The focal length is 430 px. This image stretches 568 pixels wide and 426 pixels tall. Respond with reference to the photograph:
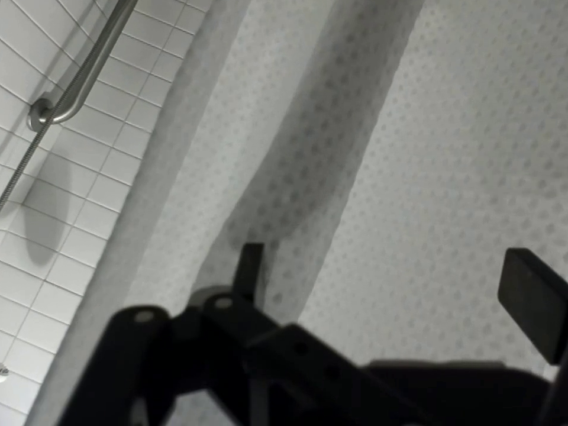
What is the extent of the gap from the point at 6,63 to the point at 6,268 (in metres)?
0.502

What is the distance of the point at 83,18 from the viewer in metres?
1.068

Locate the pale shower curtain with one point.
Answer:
(470, 148)

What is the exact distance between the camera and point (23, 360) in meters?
1.080

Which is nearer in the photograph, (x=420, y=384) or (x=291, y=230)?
(x=420, y=384)

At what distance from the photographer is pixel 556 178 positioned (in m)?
0.171

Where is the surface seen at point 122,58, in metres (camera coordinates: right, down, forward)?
(-0.428, -0.413, 1.180)

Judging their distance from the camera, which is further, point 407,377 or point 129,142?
point 129,142

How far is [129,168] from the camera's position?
114.0cm

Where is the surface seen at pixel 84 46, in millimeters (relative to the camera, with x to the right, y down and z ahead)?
(-493, -414, 1104)

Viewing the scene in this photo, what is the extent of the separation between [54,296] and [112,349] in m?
1.148

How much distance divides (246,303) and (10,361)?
47.62 inches

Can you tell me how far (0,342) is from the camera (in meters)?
1.086

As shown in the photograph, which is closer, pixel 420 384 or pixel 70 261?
pixel 420 384

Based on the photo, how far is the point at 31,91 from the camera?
3.245 feet

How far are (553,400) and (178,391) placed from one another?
8.5 centimetres

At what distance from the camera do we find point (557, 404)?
0.071 m

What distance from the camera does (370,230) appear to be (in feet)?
0.718
